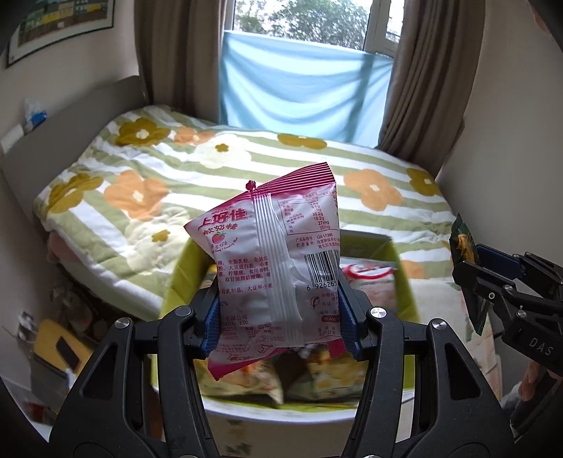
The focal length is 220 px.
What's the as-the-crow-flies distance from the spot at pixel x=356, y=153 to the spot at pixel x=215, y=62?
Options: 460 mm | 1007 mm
1007 mm
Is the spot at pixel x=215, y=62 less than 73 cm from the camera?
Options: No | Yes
No
